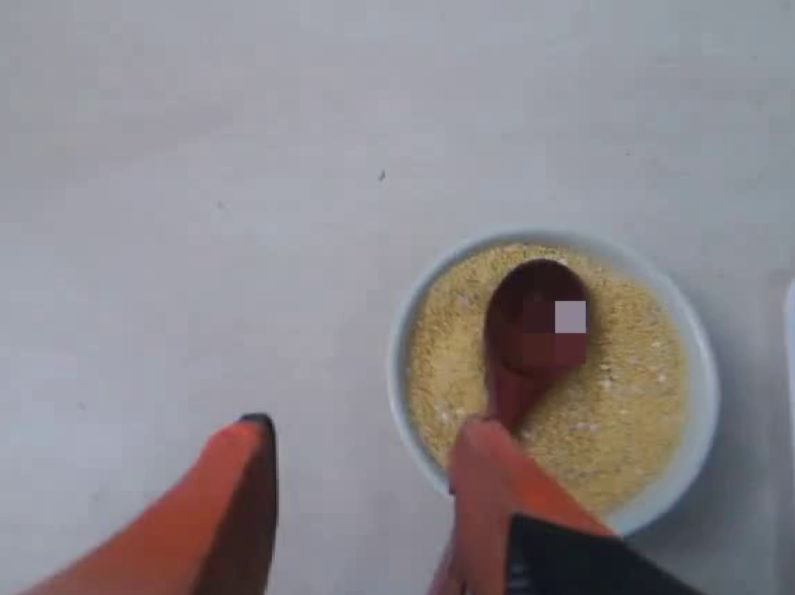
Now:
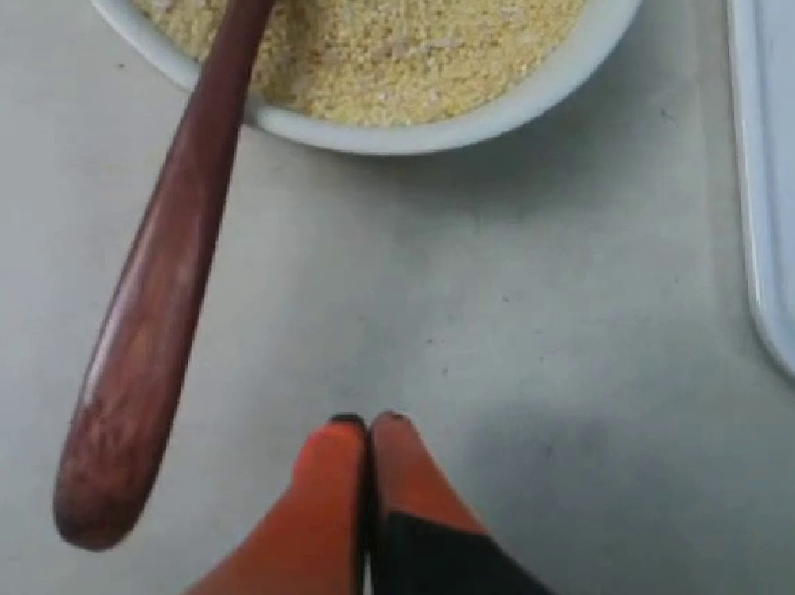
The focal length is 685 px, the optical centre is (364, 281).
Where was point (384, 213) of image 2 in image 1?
hidden
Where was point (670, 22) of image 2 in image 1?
[749, 418]
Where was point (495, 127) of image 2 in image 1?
[618, 532]
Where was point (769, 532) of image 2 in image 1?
out of view
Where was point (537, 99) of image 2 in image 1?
[642, 516]
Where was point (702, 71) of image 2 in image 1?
[775, 453]
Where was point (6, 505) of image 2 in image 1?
out of view
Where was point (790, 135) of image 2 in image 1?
out of view
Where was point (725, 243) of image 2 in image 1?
out of view
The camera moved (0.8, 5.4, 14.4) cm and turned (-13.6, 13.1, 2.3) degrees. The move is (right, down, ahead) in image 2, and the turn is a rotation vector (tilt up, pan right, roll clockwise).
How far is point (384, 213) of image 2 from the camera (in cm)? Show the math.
Same point in image 1: hidden, so can't triangulate
Depth by eye ≈ 18.1 cm
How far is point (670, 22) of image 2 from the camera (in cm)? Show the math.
Same point in image 1: (749, 418)
Lens distortion: small
Corrected for the turn = (749, 418) rotated by (13.6, -13.1, -2.3) degrees = (560, 237)
Shift in y = 237 - 22 = 215 px
Pixels from centre = 237 - 281 = -44 px
Depth = (focal length * move down - pixels from centre * move ahead) / shift = (685 * 5.4 - (-44) * 14.4) / 215 = (3699 - (-633.6)) / 215 = 4332.6 / 215 = 20.2 cm
